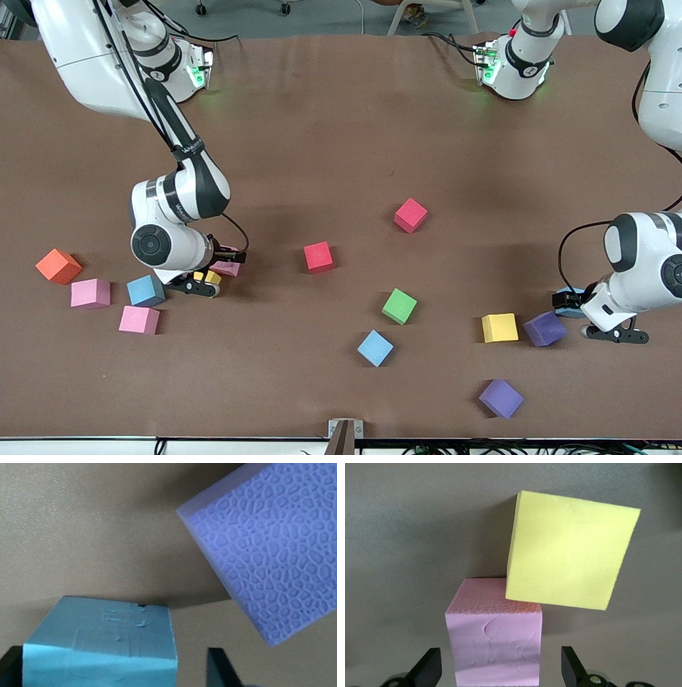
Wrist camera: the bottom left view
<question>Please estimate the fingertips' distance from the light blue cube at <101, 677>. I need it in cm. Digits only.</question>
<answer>3.7</answer>
